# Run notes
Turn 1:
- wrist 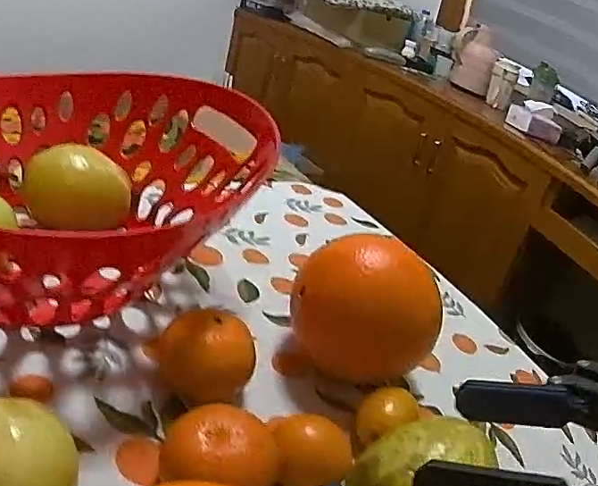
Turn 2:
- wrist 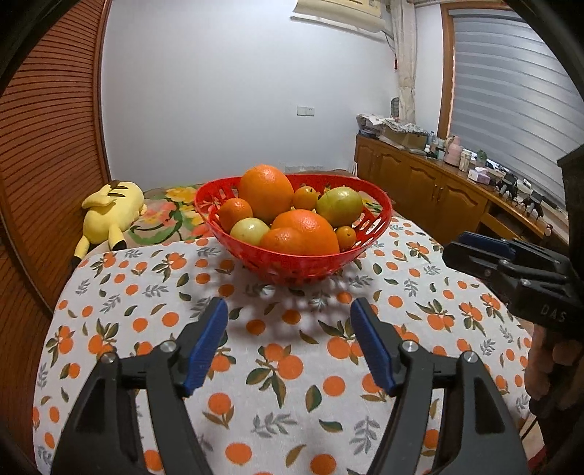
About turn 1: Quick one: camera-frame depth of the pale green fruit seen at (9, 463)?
13.8 centimeters
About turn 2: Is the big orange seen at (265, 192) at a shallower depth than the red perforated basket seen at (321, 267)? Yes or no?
no
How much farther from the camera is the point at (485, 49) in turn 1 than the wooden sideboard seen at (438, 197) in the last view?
40.8 centimeters
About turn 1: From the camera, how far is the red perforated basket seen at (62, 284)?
20.8 centimeters
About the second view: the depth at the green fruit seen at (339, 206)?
28.2 centimeters
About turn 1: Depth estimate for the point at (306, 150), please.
202.4 centimeters
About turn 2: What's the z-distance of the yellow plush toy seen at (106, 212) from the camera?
63.1 centimeters
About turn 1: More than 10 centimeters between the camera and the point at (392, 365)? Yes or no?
yes
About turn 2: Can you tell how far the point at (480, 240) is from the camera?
14.4 centimeters
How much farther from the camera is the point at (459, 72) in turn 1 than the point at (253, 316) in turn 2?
152.2 centimeters
